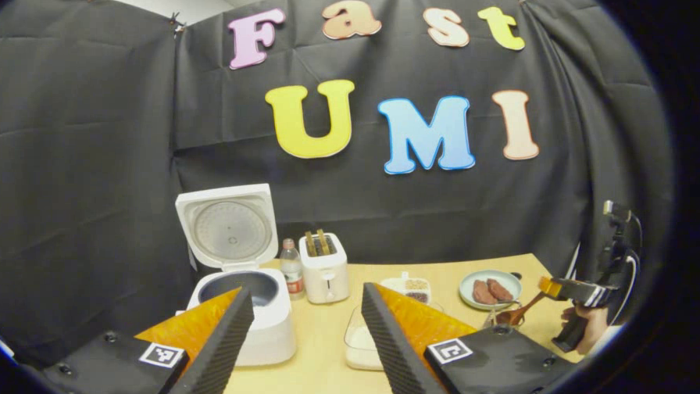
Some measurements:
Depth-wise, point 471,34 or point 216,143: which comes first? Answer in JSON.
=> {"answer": "point 471,34"}
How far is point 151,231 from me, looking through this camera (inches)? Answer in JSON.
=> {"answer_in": 34.4}
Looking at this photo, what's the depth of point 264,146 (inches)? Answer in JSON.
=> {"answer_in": 40.8}
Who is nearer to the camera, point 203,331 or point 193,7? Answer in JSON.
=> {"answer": "point 203,331"}
